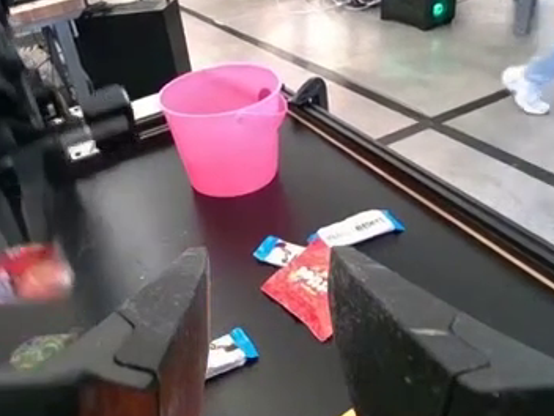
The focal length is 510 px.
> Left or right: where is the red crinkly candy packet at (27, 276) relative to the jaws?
Left, no doubt.
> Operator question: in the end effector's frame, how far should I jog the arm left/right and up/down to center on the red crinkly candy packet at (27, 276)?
The sideways and vertical offset from the gripper's axis to the red crinkly candy packet at (27, 276) is 118 mm to the left and 91 mm down.
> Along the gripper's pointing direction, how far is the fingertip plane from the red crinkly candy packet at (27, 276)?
The red crinkly candy packet at (27, 276) is 151 mm ahead.
